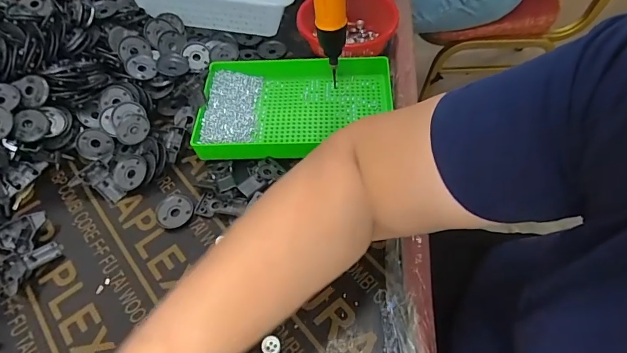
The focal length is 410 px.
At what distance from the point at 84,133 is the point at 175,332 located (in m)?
0.37

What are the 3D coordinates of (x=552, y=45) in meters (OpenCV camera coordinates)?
(0.640, -0.350, 1.086)

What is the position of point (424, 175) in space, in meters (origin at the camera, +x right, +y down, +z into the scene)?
(0.083, -0.001, 0.302)

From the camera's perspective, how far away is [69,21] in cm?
54.3

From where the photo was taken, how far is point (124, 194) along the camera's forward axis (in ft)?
1.63

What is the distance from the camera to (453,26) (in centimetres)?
103.5

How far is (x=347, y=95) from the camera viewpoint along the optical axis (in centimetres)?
55.0

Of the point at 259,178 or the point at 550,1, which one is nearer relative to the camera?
the point at 259,178

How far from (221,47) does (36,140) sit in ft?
0.88

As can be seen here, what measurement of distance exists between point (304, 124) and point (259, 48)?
0.574 ft

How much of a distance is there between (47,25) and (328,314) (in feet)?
1.63

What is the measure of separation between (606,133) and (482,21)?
95.4 cm

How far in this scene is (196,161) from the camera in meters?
0.52

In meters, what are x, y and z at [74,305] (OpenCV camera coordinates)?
(-0.248, 0.134, 0.428)

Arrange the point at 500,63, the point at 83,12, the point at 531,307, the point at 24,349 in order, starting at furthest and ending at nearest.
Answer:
the point at 500,63 → the point at 83,12 → the point at 24,349 → the point at 531,307

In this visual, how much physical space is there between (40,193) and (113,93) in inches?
6.02

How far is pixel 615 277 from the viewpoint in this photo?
0.21 metres

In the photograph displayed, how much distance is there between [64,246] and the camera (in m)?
0.47

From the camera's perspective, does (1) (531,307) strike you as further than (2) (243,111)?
No

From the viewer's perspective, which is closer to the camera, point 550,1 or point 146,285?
point 146,285

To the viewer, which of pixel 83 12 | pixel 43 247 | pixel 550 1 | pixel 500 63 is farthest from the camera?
pixel 500 63

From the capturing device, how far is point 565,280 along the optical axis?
0.25 meters

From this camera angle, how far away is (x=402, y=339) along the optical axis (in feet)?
1.27
